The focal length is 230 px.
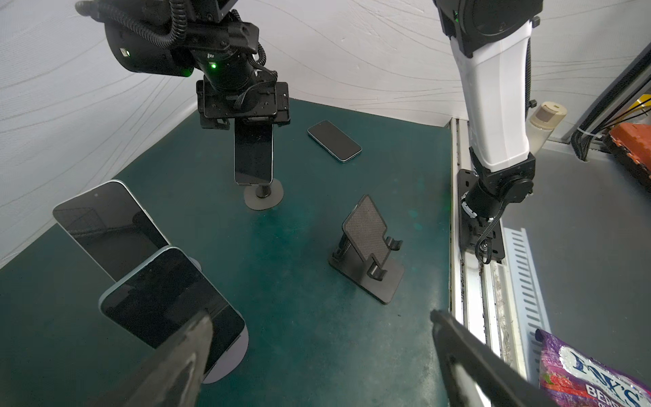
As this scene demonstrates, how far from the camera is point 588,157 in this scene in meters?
0.548

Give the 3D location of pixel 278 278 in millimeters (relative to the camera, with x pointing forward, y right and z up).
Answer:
(373, -72, -126)

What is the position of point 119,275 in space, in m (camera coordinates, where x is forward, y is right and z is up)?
(0.284, -0.252, -0.093)

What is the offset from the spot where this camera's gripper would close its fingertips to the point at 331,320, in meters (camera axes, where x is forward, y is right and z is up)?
(0.242, 0.013, -0.121)

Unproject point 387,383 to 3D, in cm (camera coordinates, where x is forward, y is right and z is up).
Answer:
(29.2, 8.4, -22.6)

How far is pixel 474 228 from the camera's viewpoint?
41.6 cm

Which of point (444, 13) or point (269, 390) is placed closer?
point (444, 13)

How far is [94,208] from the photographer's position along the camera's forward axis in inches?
10.25

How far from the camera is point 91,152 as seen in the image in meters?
0.473

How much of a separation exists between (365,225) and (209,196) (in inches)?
13.31

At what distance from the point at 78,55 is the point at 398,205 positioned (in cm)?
65.9

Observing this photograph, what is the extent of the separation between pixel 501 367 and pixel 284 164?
1.651 feet

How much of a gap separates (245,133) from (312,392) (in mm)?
382

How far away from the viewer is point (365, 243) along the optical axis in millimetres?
309

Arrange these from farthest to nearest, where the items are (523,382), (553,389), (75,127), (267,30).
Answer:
1. (267,30)
2. (75,127)
3. (553,389)
4. (523,382)

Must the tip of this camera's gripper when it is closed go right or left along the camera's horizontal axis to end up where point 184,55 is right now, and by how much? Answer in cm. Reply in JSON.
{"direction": "left", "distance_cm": 13.5}

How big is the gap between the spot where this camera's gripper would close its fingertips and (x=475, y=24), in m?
0.255

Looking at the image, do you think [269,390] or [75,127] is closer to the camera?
[269,390]

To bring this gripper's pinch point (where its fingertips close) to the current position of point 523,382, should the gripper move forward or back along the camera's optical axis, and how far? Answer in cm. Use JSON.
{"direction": "back", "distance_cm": 3.4}

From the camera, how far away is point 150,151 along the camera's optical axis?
0.559 metres

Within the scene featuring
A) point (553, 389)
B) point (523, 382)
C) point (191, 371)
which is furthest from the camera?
point (553, 389)

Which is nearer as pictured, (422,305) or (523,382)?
(523,382)

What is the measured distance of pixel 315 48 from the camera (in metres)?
0.650

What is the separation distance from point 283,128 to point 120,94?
36.1cm

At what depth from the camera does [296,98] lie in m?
0.783

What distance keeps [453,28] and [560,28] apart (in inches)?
17.98

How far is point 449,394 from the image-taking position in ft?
0.282
